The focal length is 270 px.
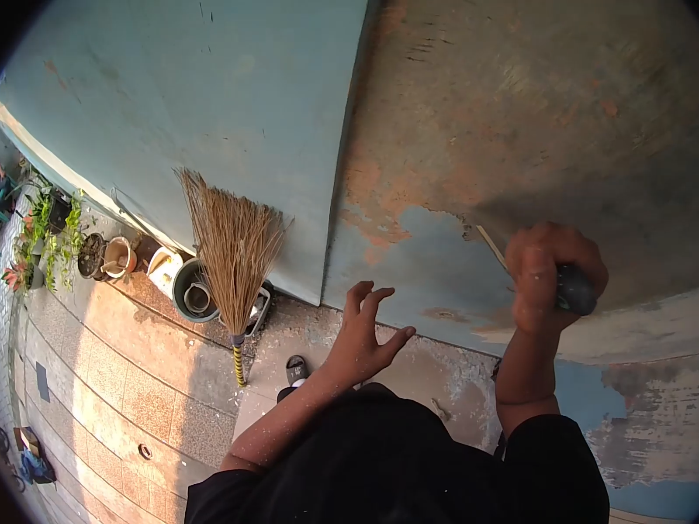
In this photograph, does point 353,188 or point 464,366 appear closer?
point 353,188

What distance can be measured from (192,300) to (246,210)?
1.064 m

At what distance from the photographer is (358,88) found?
20.0 centimetres

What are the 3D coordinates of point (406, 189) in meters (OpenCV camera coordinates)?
(0.069, -0.089, 0.314)

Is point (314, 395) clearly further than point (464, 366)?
No

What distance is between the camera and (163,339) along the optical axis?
4.118ft

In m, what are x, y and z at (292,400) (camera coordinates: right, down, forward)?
(-0.085, 0.198, 0.345)

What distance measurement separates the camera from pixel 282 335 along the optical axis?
54.84 inches

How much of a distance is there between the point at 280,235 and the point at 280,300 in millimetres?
1014

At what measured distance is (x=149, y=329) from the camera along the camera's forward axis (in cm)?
126.5

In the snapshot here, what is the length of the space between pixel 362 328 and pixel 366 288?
0.284 feet

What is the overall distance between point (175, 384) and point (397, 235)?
1.557 meters

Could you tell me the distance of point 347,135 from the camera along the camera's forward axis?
260 millimetres

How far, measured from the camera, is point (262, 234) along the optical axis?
0.503 metres

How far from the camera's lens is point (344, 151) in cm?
28.9

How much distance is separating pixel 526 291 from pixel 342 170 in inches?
10.13

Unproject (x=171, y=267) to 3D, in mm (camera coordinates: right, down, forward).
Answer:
(-1091, 29, 1381)

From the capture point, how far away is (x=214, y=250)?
605 mm

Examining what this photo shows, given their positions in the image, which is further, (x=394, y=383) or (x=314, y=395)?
(x=394, y=383)

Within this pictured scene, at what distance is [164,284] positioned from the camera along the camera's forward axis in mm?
1360

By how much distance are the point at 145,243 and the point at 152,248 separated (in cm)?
7.6
